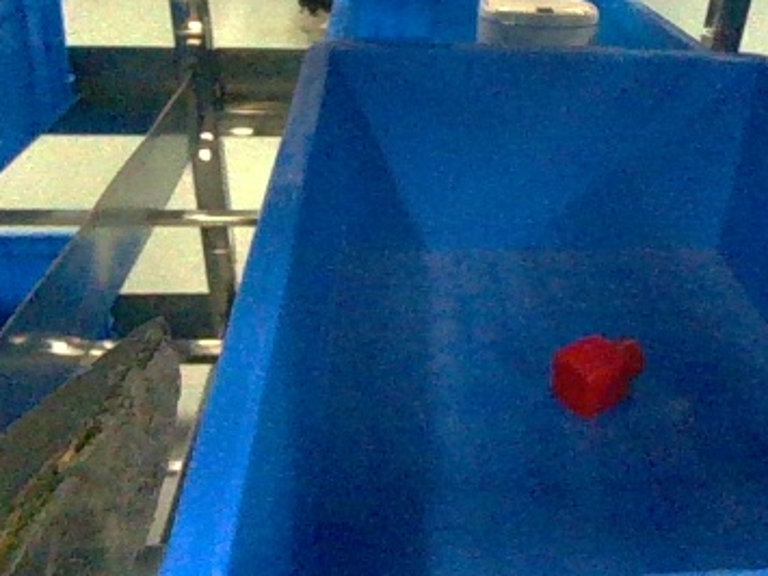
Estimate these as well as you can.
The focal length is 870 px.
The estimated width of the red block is 6 centimeters.
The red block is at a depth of 52 centimeters.
